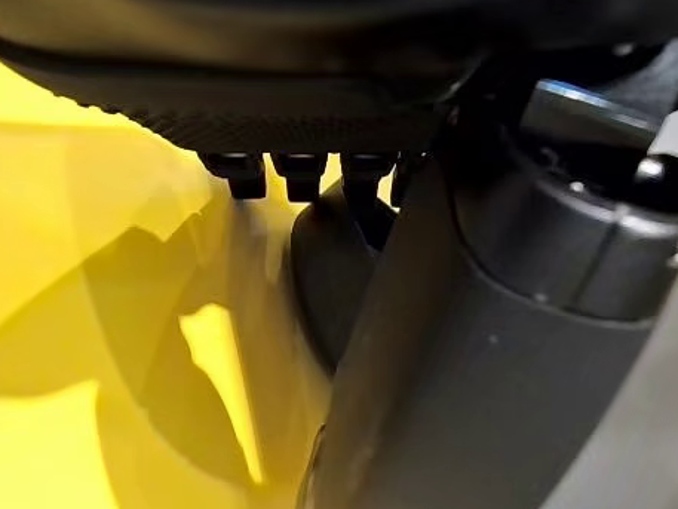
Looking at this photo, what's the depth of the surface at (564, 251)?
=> 2 in.
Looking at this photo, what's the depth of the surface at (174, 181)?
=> 6 in.
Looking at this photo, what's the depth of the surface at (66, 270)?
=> 4 in.
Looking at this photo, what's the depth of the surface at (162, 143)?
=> 6 in.
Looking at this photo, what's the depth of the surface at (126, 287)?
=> 5 in.
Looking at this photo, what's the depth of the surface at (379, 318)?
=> 3 in.
